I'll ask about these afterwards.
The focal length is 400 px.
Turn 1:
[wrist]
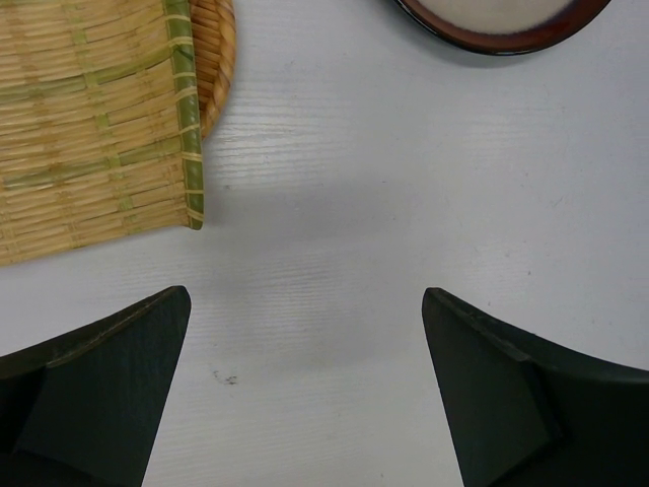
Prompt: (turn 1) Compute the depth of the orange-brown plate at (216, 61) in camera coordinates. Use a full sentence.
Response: The camera sees the orange-brown plate at (216, 61) at a depth of 21.5 centimetres.

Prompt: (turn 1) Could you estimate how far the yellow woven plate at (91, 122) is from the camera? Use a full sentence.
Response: The estimated depth of the yellow woven plate at (91, 122) from the camera is 19.5 centimetres.

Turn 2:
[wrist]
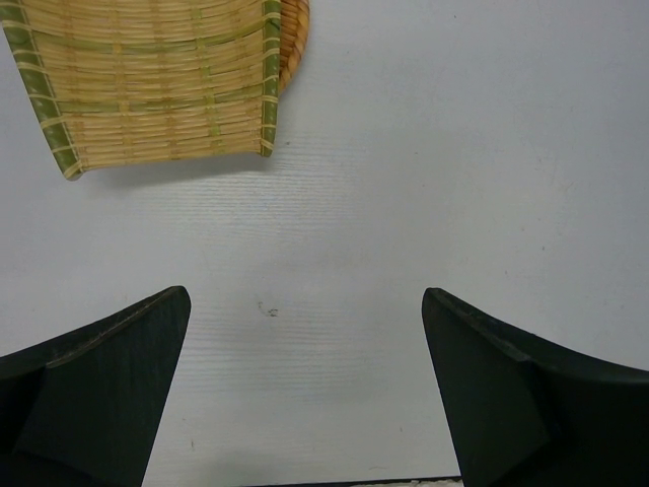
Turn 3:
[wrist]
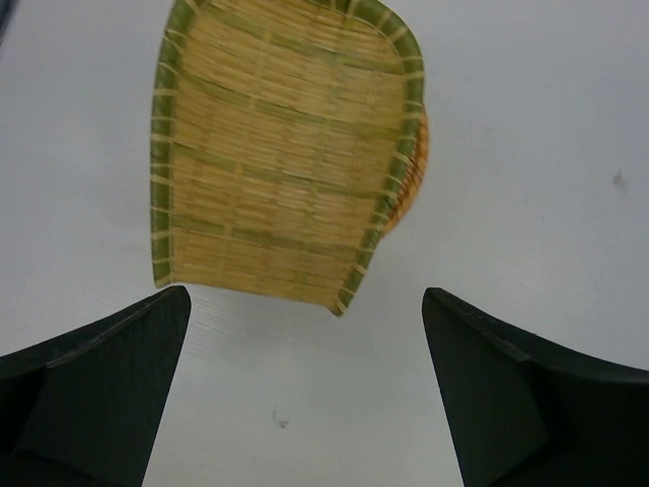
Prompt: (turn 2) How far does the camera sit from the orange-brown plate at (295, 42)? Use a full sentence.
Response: The camera sees the orange-brown plate at (295, 42) at a depth of 27.8 centimetres.

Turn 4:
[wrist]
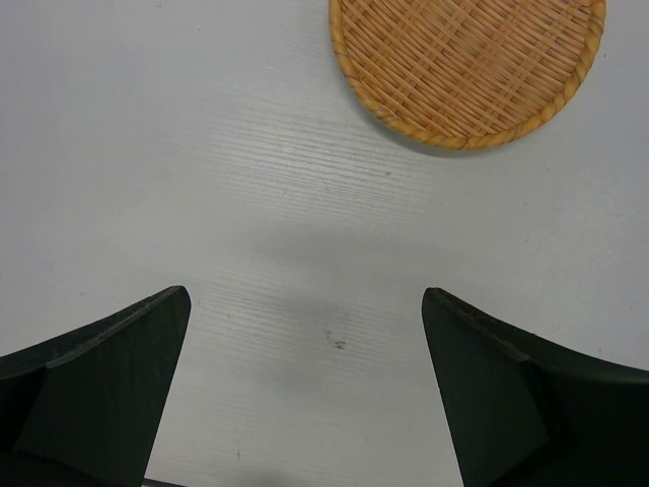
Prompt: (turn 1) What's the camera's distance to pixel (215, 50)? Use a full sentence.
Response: Looking through the camera, pixel (215, 50) is about 21.4 centimetres away.

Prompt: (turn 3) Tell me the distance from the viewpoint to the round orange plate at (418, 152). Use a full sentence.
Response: The z-distance from the camera to the round orange plate at (418, 152) is 29.6 centimetres.

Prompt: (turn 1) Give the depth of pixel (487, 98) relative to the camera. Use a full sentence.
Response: By my estimate, pixel (487, 98) is 26.7 centimetres from the camera.

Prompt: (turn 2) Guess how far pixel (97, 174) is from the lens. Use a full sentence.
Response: The range from the camera to pixel (97, 174) is 28.4 centimetres.

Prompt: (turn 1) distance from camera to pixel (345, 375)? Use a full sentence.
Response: Seen from the camera, pixel (345, 375) lies at a depth of 28.2 centimetres.

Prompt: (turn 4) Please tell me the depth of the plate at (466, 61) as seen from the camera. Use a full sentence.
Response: The camera is separated from the plate at (466, 61) by 26.1 centimetres.

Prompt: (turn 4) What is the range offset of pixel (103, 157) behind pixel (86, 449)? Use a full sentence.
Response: The distance from the camera to pixel (103, 157) minus the distance to pixel (86, 449) comes out to 19.8 centimetres.

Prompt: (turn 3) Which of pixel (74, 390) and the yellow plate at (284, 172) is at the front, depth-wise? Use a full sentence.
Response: Comparing how far pixel (74, 390) and the yellow plate at (284, 172) are from the camera, the nearer is pixel (74, 390).

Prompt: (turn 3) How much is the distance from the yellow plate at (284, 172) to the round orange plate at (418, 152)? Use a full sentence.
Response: Measured point to point, the yellow plate at (284, 172) and the round orange plate at (418, 152) are 10.2 centimetres apart.

